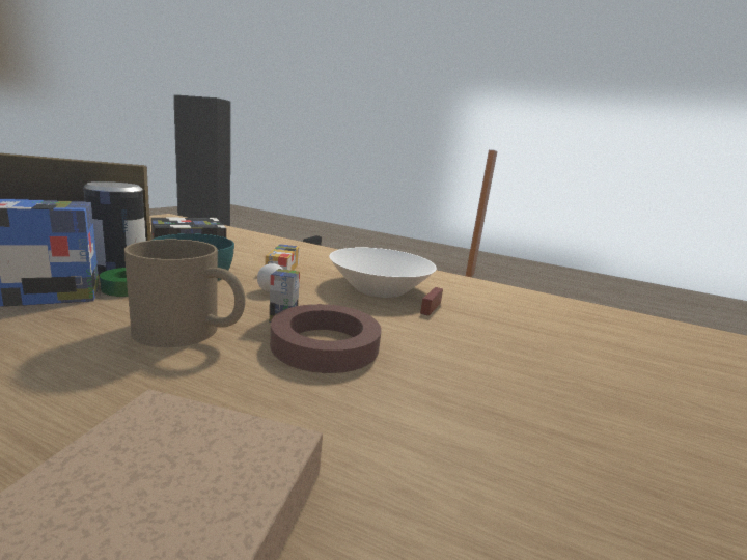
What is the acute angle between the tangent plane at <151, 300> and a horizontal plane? Around 90 deg
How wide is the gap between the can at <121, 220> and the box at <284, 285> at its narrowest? Around 8.8 inches
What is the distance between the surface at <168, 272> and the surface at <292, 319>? Around 5.0 inches
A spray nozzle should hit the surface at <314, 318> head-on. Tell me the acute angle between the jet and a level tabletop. Around 0 deg
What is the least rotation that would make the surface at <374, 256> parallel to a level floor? Around 49 deg
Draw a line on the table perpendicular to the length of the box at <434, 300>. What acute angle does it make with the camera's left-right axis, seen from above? Around 22 deg
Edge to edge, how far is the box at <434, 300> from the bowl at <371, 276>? Around 0.7 inches
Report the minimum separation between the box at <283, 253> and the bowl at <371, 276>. Around 2.5 inches
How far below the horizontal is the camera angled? Around 17 deg
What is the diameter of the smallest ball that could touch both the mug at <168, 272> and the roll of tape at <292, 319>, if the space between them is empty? Around 1.1 inches
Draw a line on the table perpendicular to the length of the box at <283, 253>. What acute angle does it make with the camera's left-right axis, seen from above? Around 0 deg
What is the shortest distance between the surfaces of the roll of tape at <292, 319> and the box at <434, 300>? Around 4.2 inches
